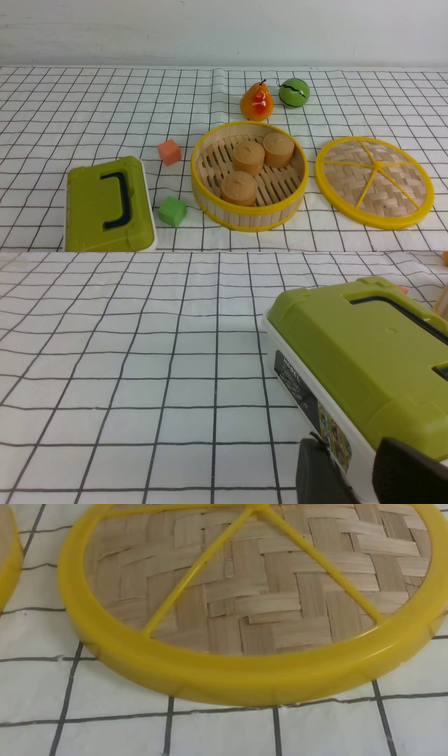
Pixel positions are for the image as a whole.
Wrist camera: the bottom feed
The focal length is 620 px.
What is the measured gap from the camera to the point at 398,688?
0.288 meters

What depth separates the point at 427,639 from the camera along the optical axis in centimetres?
30.6

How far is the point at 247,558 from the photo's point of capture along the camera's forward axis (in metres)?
0.321

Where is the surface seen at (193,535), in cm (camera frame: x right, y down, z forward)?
(-1.7, -5.1, 34.1)

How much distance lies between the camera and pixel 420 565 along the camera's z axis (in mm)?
324

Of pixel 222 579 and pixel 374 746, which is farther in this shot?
pixel 222 579

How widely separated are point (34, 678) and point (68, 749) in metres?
0.051

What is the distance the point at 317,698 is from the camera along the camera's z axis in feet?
0.943

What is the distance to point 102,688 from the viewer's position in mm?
307

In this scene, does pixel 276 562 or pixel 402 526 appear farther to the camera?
pixel 402 526

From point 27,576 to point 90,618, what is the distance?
8.6 centimetres

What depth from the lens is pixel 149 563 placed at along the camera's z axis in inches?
13.21

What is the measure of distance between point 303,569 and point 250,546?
0.033 m

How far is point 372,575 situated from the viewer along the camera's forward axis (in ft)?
1.030

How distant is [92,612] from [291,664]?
108 millimetres

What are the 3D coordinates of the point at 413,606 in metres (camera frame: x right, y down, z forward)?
(0.094, -0.012, 0.301)

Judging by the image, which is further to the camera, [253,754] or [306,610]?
[306,610]

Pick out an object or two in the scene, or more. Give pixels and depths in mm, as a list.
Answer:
- lid (258,570): 315 mm
